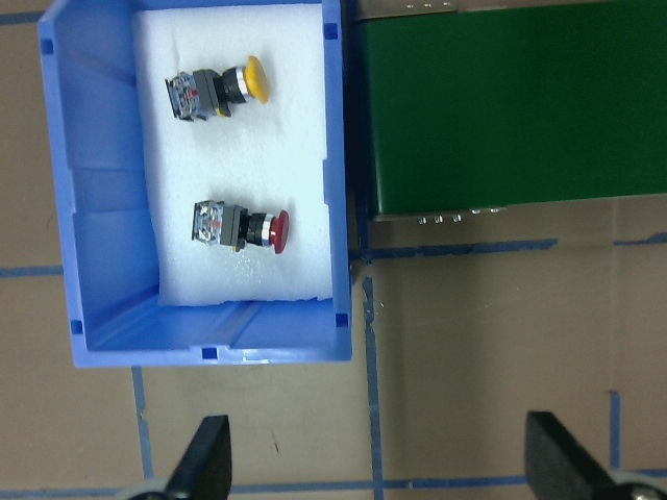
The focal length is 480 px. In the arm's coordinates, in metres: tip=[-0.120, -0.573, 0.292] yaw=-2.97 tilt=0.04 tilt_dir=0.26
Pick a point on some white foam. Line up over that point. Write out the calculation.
White foam: at (255, 160)
Where the gripper would land: (363, 280)
Error right in the picture ≈ -0.095 m
Error up in the picture ≈ 0.108 m
Picture right, in the arm's axes = (cos(yaw), sin(yaw)) = (cos(-2.97), sin(-2.97)) = (-0.985, -0.171)
Picture up, in the arm's axes = (-sin(yaw), cos(yaw)) = (0.171, -0.985)
Move = error right * picture right + error up * picture up = -0.095 * (-0.985, -0.171) + 0.108 * (0.171, -0.985) = (0.112, -0.090) m
Goal = tip + move = (-0.120, -0.573) + (0.112, -0.090) = (-0.008, -0.663) m
Length of the move = sqrt(0.112^2 + (-0.090)^2) = 0.144 m
Already lined up (within 0.02 m)? 0.144 >= 0.02, so no
